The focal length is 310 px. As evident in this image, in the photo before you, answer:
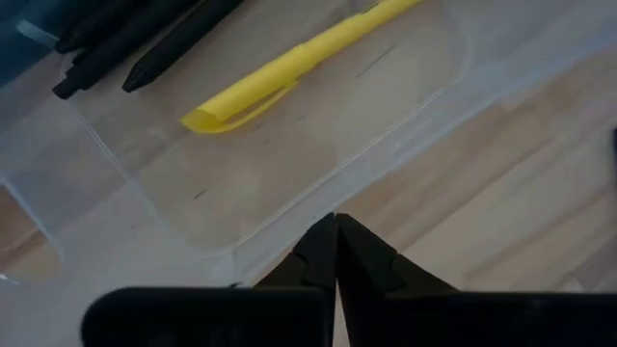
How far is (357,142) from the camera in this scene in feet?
0.51

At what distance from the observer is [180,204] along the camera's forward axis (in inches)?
5.99

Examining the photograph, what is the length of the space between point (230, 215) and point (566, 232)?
0.583 feet

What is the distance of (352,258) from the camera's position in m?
0.08

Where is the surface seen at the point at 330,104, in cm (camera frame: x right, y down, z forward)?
(1.0, -3.5, 15.3)

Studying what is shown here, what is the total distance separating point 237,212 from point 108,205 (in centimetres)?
6.2

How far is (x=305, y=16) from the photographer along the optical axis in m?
0.15

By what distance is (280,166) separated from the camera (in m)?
0.15

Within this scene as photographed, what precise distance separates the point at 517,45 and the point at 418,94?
57 millimetres

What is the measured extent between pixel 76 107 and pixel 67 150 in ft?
0.07

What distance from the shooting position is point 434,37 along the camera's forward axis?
0.503 ft

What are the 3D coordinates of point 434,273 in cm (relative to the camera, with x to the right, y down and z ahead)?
(6.5, 5.1, 16.3)

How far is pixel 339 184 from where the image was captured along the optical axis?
0.513 ft

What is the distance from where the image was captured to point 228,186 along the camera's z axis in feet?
0.50

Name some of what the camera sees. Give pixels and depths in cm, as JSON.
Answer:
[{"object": "yellow pencil", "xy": [288, 66], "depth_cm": 14.5}]
